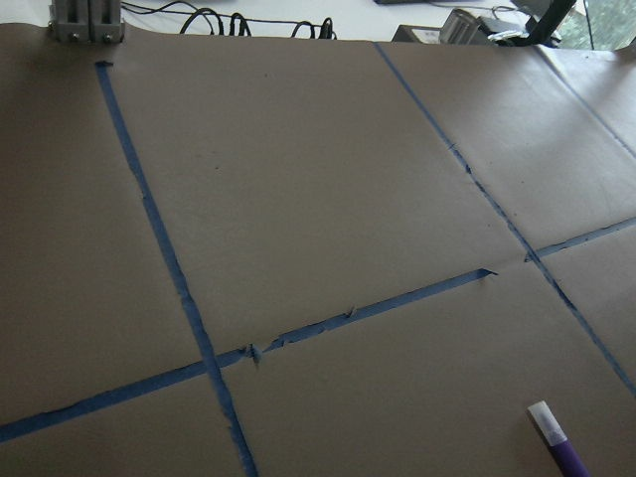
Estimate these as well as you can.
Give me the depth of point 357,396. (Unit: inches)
In camera coordinates, point 357,396 has a depth of 14.5 in.
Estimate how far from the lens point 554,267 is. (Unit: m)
Along the camera's viewing axis, point 554,267 is 0.543 m out.
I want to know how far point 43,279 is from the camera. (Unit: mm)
Measured from the camera, point 43,279 is 338 mm away.
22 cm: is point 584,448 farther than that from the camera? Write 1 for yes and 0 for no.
1
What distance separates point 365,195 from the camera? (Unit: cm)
The z-distance from the camera to point 365,195 is 50.4 cm.
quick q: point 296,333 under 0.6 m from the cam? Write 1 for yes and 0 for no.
1
